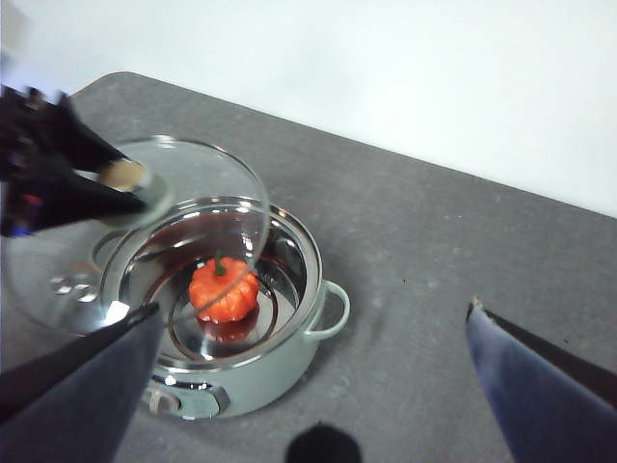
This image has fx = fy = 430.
**Measure how far the pumpkin at (225,289) is from the gripper's fingertips.**
~14.5 in.

